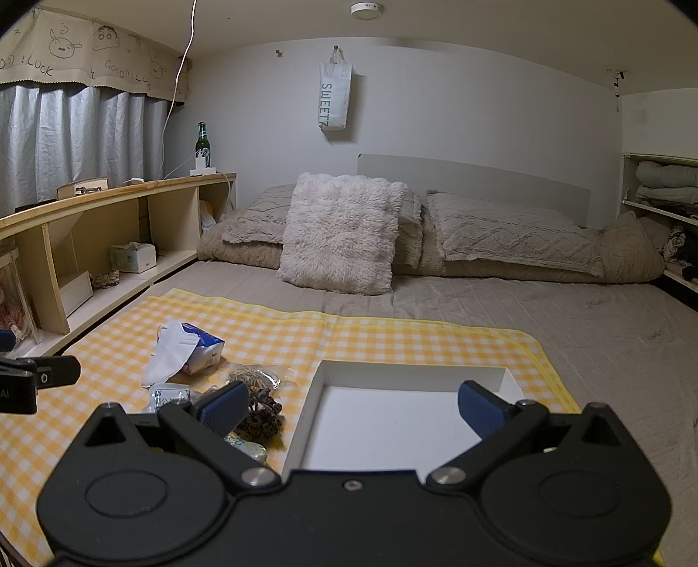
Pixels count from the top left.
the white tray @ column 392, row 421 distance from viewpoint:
44.3 centimetres.
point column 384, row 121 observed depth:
118.8 centimetres.
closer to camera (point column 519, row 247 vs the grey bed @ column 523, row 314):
The grey bed @ column 523, row 314.
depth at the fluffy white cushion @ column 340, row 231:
89.6 centimetres.
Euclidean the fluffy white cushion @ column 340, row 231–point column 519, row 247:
61.2 centimetres.
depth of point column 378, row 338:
67.4 centimetres.
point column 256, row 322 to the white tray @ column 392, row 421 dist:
40.9 centimetres.
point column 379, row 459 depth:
37.2 centimetres.
